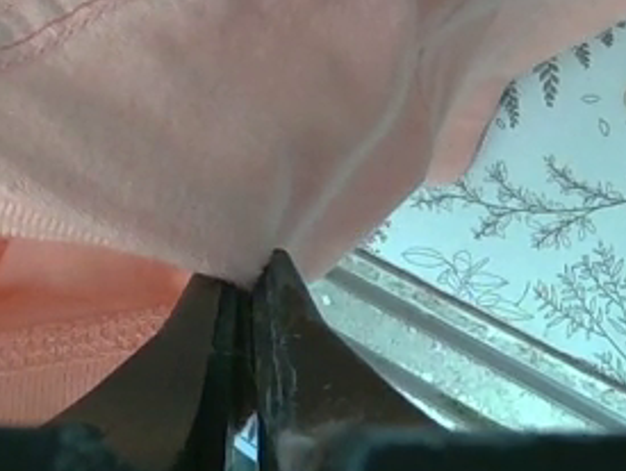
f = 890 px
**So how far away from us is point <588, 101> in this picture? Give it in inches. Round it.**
Approx. 14 inches

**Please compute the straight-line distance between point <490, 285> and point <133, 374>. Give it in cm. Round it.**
Approx. 32 centimeters

